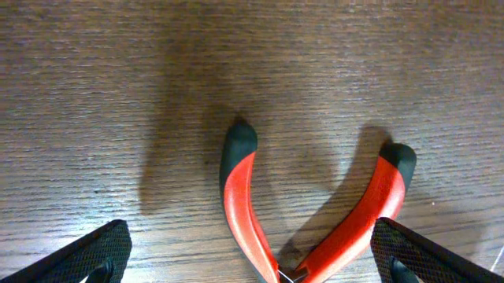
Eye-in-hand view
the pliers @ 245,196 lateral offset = Left 2 mm
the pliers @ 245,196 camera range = 93 mm
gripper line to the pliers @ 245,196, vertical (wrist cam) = Up 14 mm
